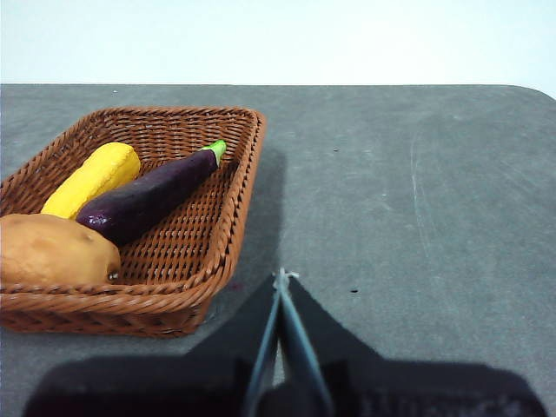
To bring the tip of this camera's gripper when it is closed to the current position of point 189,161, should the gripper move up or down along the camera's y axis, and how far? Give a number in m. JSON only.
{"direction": "up", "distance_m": 0.069}

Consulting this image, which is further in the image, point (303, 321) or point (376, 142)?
point (376, 142)

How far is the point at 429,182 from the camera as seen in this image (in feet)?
1.391

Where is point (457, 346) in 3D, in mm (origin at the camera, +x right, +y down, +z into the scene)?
(110, 89, 252)

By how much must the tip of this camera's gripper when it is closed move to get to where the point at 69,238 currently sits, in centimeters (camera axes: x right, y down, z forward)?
(-13.2, -0.7, 10.8)

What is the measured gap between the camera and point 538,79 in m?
0.695

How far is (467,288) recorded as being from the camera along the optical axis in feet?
0.962

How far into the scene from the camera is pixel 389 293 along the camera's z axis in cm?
29.1

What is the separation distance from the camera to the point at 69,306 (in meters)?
0.205

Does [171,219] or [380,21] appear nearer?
[171,219]

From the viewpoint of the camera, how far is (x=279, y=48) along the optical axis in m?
0.686

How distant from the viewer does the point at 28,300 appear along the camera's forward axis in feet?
0.676

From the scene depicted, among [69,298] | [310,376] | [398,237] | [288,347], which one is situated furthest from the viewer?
[398,237]

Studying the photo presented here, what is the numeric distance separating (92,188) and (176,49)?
0.461 meters

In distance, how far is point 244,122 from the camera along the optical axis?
1.399 ft

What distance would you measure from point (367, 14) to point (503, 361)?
1.908 feet

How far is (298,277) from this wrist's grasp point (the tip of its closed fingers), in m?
0.174

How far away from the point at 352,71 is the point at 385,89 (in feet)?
0.222

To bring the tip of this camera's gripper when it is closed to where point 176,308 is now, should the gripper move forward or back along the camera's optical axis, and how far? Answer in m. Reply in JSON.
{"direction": "forward", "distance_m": 0.072}

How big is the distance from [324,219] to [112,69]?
22.15 inches

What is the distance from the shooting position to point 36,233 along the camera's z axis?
238 mm

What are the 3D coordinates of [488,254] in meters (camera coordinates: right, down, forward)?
(0.168, 0.039, 0.325)

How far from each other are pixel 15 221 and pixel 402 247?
0.936 ft

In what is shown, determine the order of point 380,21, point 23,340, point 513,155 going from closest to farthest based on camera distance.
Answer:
1. point 23,340
2. point 513,155
3. point 380,21

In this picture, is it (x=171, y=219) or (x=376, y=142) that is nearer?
(x=171, y=219)

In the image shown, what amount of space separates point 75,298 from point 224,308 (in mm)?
102

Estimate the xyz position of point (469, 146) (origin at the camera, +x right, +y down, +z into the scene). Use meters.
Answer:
(0.232, -0.077, 0.495)
